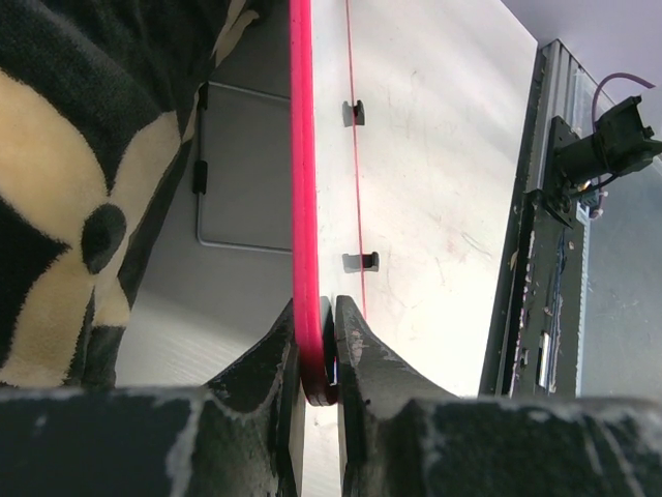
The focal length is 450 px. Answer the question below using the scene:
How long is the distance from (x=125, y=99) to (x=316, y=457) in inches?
11.46

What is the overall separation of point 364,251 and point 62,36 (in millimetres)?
316

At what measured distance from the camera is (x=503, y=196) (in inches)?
23.68

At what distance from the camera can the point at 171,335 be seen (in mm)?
317

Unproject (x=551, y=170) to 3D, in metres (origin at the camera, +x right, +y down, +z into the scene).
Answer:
(0.333, -0.118, 0.675)

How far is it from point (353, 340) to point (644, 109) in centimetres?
64.4

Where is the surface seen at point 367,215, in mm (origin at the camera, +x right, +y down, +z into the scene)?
(37, -33, 453)

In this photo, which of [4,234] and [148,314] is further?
[148,314]

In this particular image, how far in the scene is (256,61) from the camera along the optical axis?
423 mm

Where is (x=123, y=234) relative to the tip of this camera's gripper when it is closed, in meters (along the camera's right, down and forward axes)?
(-0.097, -0.026, 0.066)

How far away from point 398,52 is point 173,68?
38.6 centimetres

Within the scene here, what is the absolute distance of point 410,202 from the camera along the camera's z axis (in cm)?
49.4

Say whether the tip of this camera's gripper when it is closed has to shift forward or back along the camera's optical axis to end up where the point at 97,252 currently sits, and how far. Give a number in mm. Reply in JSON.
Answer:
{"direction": "forward", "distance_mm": 48}

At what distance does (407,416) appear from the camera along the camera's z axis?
1.65 inches

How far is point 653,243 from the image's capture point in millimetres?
817

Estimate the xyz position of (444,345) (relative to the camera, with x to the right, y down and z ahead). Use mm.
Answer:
(117, 100, 464)

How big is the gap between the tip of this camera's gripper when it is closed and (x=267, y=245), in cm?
23.5

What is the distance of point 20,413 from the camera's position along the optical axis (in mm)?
34

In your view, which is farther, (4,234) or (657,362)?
(657,362)

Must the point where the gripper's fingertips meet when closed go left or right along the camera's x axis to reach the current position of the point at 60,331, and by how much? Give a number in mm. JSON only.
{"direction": "left", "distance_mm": 109}

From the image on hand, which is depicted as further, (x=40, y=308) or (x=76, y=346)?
(x=76, y=346)

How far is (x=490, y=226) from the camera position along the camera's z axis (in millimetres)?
566

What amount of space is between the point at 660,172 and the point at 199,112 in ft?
3.220

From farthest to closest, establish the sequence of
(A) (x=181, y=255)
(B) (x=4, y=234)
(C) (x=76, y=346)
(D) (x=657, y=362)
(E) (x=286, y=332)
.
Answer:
1. (D) (x=657, y=362)
2. (A) (x=181, y=255)
3. (C) (x=76, y=346)
4. (B) (x=4, y=234)
5. (E) (x=286, y=332)

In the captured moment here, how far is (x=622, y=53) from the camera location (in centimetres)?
83.4

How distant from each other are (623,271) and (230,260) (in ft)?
2.179

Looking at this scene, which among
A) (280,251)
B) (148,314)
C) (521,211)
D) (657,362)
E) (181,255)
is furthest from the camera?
(657,362)
